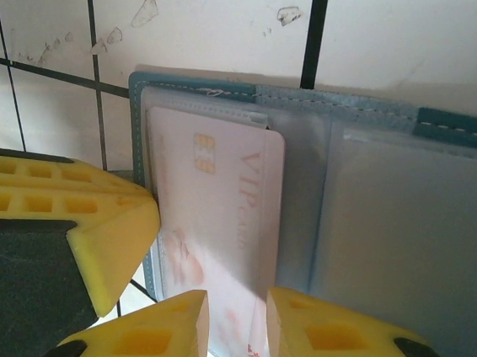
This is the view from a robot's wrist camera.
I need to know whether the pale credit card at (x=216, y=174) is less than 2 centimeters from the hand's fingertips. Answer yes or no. no
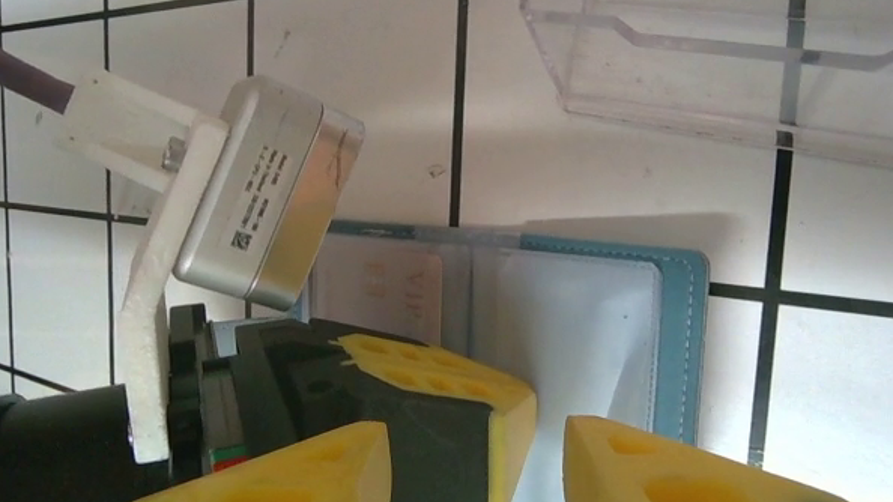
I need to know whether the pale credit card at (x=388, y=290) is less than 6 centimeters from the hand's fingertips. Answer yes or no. no
